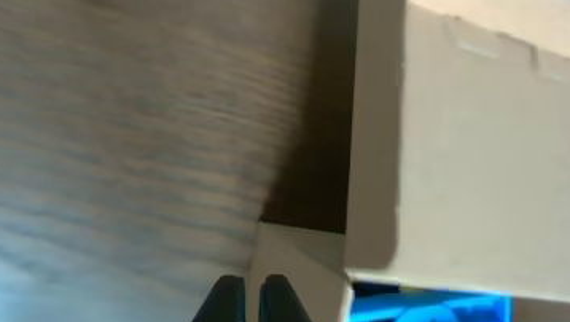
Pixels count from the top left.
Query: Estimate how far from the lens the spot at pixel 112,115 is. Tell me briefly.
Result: Depth: 10.2 inches.
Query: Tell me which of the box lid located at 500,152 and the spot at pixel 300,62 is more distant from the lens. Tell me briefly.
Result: The farther one is the spot at pixel 300,62.
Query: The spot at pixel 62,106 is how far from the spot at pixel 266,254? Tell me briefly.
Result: Roughly 5.2 inches.
